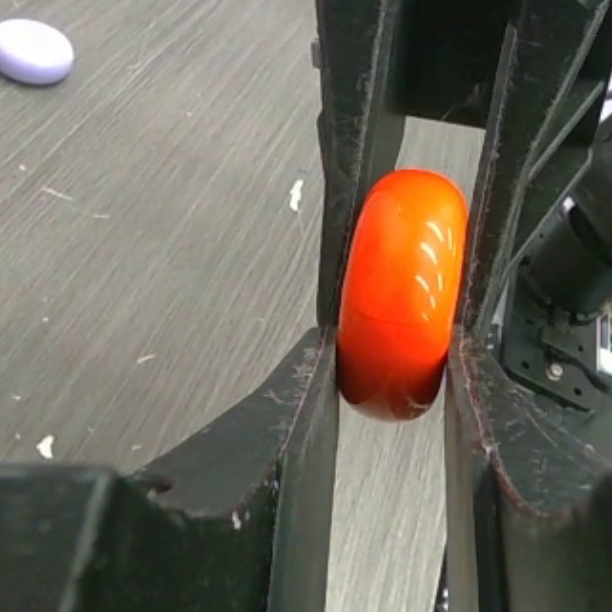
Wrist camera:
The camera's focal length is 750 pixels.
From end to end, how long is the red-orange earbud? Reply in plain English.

The object referred to as the red-orange earbud is roughly 4.5 cm long.

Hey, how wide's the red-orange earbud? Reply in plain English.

The real-world width of the red-orange earbud is close to 1.9 cm.

